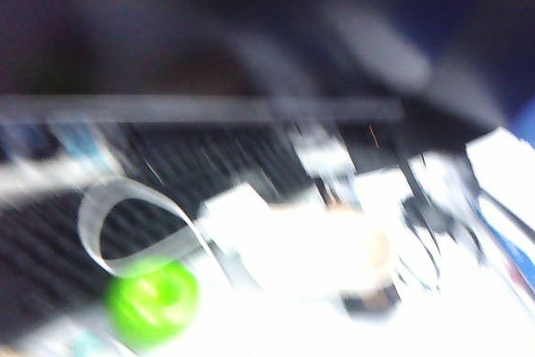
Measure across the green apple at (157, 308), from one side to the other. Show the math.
Physical size ≈ 6.5 cm
Opposite edges: (136, 275), (176, 337)
Size in the image = √((176 - 136)² + (337 - 275)²) = 74 px
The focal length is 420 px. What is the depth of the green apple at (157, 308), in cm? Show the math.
Depth = focal length · physical size / size in the image = 420 · 6.5 / 74 = 36.9 cm
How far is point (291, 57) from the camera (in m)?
0.48
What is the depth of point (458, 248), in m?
0.77
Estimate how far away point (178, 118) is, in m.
0.45
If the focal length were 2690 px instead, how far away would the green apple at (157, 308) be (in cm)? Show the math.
Depth = focal length · physical size / size in the image = 2690 · 6.5 / 74 = 236.3 cm
